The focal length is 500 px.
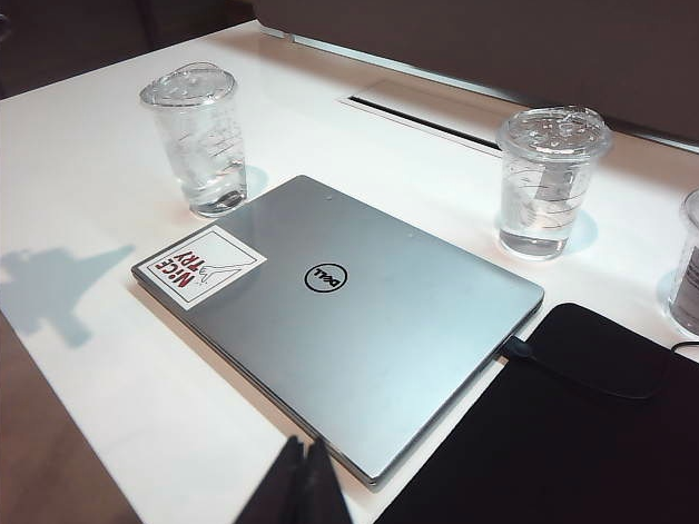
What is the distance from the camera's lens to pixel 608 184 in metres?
0.60

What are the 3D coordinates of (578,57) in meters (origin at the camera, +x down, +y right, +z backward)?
(-0.273, 0.305, -0.674)

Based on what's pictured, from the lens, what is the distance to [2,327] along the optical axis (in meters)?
0.47

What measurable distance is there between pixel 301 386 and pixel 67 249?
1.130 feet

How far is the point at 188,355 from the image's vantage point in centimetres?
43.4

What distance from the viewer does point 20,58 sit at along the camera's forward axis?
7.220 feet

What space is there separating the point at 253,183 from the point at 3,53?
214.9cm

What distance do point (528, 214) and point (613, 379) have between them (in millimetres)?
162

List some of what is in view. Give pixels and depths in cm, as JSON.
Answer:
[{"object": "silver Dell laptop", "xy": [361, 319], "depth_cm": 42.8}]

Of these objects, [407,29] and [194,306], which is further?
[407,29]

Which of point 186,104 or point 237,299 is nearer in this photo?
point 237,299

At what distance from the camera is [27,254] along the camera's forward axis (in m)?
0.56

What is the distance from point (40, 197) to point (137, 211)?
5.73 inches

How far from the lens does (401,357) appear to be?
15.52 inches

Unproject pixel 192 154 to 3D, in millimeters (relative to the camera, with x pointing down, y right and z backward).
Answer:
(-113, -165, -534)

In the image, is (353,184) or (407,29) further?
(407,29)

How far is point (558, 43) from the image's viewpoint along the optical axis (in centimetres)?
68.2

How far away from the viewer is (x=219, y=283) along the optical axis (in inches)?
18.77
